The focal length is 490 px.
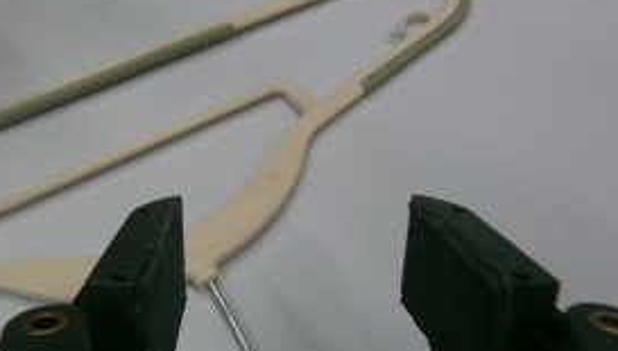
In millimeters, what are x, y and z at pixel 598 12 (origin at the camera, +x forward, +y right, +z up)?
(267, 143, 81)

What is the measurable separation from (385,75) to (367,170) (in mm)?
56

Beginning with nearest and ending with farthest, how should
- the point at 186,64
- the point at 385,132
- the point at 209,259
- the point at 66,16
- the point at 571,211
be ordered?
1. the point at 209,259
2. the point at 571,211
3. the point at 385,132
4. the point at 186,64
5. the point at 66,16

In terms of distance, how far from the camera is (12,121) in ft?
0.681

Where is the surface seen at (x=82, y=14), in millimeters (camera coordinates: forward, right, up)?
(268, -127, 90)

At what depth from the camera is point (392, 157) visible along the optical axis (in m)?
0.200

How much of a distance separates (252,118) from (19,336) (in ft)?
0.528

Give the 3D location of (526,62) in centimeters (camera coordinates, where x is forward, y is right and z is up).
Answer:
(24.1, 9.8, 5.2)

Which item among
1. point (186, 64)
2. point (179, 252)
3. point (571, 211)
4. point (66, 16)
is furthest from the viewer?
point (66, 16)

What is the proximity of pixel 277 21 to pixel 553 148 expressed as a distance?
0.473ft

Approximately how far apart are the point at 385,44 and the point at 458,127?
0.208 ft

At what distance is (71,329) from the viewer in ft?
0.203

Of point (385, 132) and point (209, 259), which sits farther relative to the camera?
point (385, 132)

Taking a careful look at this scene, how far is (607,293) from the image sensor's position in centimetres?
16.3

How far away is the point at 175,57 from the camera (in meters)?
0.240

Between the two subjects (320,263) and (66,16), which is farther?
(66,16)

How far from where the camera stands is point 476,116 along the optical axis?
21.6cm

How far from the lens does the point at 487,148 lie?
8.03 inches

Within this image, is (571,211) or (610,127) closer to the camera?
(571,211)

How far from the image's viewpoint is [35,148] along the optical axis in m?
0.200

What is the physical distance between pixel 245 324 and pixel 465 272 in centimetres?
8.8

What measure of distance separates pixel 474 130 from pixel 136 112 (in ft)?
0.473

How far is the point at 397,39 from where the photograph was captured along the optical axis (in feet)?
0.828
